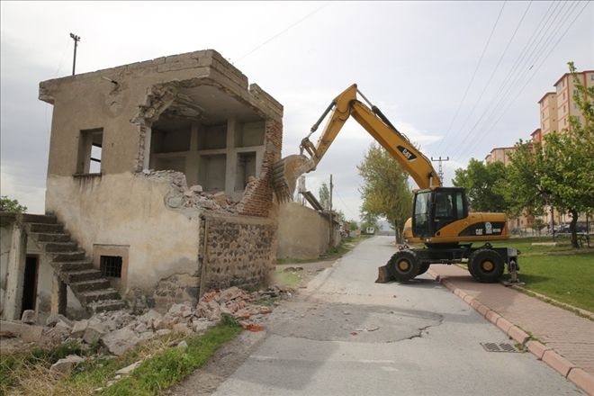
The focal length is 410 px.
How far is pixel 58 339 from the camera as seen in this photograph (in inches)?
305

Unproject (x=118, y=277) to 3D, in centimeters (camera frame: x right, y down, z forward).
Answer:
(-412, 184, 955)

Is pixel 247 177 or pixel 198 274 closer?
pixel 198 274

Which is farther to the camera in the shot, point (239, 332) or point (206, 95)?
point (206, 95)

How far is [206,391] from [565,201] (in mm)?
24036

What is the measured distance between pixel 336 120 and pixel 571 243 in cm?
2251

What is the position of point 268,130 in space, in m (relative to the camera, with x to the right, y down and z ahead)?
(-0.79, -1.89, 11.52)

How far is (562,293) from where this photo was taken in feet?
32.9

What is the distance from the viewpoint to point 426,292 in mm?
11836

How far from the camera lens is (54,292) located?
9.34 meters

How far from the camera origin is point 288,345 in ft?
20.9

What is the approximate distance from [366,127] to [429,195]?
3.00 metres

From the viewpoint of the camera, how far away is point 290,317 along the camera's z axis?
824 cm

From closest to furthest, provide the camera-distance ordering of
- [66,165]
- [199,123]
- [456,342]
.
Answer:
[456,342] → [66,165] → [199,123]

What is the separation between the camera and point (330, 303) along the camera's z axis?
9.95 m

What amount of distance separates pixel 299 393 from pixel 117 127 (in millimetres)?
7735

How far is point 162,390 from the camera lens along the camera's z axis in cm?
443

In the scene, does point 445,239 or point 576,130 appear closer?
point 576,130

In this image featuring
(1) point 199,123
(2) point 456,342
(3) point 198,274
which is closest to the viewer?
(2) point 456,342

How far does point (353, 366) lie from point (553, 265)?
14.6 m

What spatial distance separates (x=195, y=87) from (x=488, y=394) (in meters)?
8.19

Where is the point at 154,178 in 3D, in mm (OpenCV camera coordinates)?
(-3214, -436, 9320)

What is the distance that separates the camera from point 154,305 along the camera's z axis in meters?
8.92
